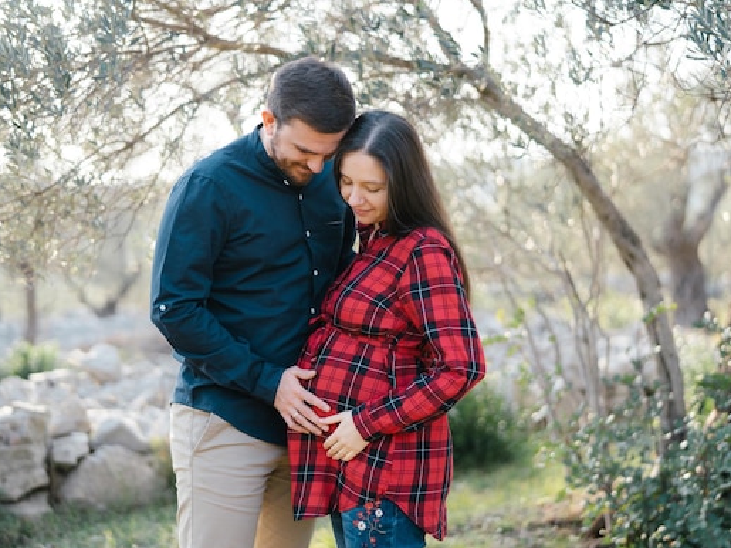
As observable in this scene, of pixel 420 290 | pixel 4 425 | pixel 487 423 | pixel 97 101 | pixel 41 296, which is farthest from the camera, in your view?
pixel 41 296

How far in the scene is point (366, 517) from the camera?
255 centimetres

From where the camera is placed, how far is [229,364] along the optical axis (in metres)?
2.60

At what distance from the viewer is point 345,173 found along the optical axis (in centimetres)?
264

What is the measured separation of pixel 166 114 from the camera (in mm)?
4011

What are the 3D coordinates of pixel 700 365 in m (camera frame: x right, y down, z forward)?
(2.74, 0.75, 7.73)

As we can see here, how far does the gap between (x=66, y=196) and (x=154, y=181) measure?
1.40 feet

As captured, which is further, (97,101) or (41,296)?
(41,296)

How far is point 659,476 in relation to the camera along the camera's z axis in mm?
4009

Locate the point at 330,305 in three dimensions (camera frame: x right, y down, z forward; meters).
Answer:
(-0.10, 0.09, 2.73)

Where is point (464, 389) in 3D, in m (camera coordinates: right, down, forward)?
(0.26, 0.31, 2.50)

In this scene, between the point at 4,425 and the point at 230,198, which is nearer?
the point at 230,198

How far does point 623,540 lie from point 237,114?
244cm

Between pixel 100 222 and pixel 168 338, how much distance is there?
67.6 inches

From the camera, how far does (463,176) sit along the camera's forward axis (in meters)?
6.01

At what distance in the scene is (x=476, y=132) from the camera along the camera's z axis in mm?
4183

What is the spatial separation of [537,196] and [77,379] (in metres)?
5.36

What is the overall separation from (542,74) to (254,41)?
1231mm

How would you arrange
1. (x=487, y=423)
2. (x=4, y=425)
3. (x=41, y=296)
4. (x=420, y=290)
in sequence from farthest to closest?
(x=41, y=296)
(x=487, y=423)
(x=4, y=425)
(x=420, y=290)

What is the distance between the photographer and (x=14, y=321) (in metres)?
20.3

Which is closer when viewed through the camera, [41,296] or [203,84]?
[203,84]

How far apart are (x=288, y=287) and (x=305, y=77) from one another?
617 millimetres

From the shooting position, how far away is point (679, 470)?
3919 mm
